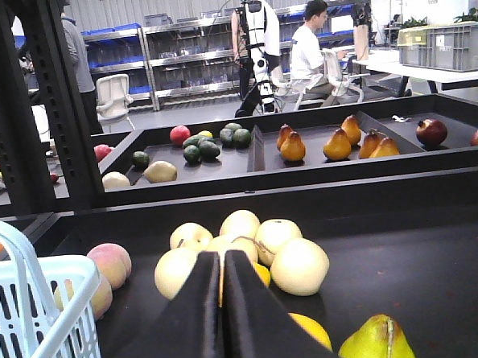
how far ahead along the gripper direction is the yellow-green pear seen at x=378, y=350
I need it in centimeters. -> 19.6
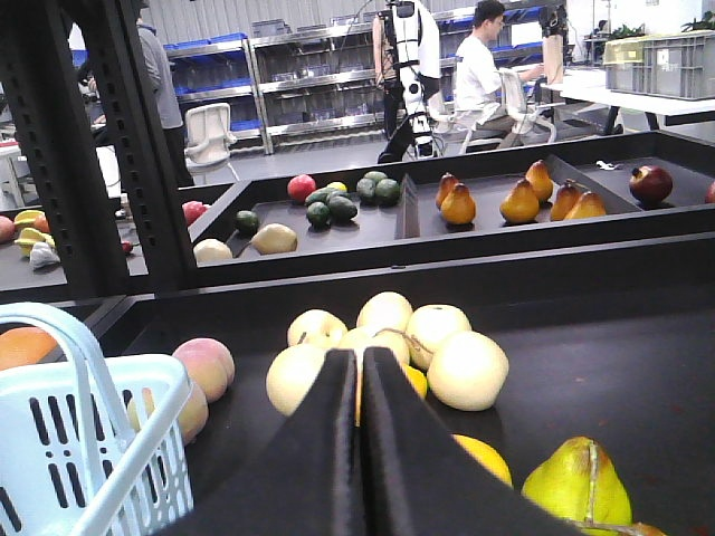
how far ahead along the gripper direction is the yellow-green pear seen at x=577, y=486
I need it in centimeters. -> 19.6
